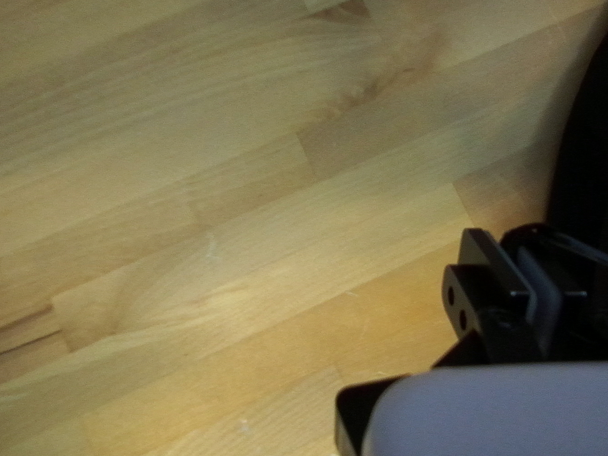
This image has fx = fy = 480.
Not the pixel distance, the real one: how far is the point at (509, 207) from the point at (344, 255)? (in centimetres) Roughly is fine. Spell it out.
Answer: Nine centimetres
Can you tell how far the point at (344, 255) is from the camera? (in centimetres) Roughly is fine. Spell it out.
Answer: Twenty-four centimetres
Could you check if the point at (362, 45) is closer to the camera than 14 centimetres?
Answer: No
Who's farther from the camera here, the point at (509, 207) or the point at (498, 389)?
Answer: The point at (509, 207)
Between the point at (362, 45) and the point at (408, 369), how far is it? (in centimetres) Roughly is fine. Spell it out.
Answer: Seventeen centimetres
